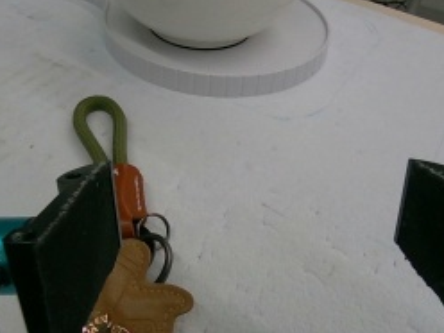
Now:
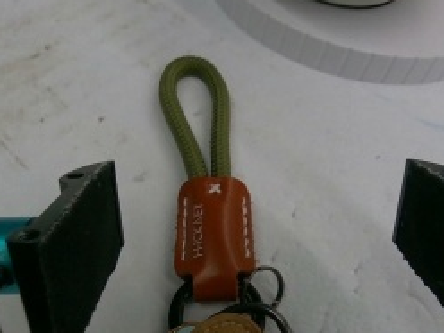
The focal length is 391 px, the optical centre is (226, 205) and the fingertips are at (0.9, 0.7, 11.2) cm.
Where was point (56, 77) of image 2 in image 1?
out of view
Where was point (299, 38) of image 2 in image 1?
[174, 74]
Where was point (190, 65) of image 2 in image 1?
[96, 101]
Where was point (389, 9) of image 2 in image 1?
[240, 46]
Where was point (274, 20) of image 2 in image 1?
[155, 64]
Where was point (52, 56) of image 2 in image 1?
out of view
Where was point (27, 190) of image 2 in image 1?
out of view
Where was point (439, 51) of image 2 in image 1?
[279, 67]
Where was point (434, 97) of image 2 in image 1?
[279, 100]
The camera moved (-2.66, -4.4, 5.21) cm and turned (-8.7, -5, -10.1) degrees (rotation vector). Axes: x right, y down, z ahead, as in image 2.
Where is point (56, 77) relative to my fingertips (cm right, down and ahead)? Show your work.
Same point in image 1: out of view, so can't triangulate
Estimated depth ≈ 15.8 cm
Right of the camera = (x − centre x) × depth / focal length = (56 − 226) × 15.8 / 391 = -6.9 cm
Down from the camera = (y − centre y) × depth / focal length = (77 − 205) × 15.8 / 391 = -5.2 cm
From the fingertips = (right, down, depth) − fingertips = (-6.9, -5.2, 15.8) − (0.9, 0.7, 11.2) = (-7.8, -5.9, 4.6) cm
Is that point where the fingertips would close? no
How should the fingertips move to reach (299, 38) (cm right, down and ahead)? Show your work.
Same point in image 1: (174, 74)
Lens distortion: small
Corrected for the turn = (174, 74) rotated by (8.7, 5, 10.1) degrees = (237, 0)
Parallax in x = 237 − 299 = -62 px
Pixels from centre = 237 − 226 = 11 px
Depth = (focal length × move right − pixels from centre × move ahead) / parallax = (391 × (-2.66) − 11 × 5.21) / (-62) = (-1040.06 − 57.31) / (-62) = -1097.37 / (-62) = 17.7 cm
Right of the camera = (x − centre x) × depth / focal length = (299 − 226) × 17.7 / 391 = 3.3 cm
Down from the camera = (y − centre y) × depth / focal length = (38 − 205) × 17.7 / 391 = -7.6 cm
From the fingertips = (right, down, depth) − fingertips = (3.3, -7.6, 17.7) − (0.9, 0.7, 11.2) = (2.4, -8.3, 6.5) cm
Is that point where the fingertips would close? no
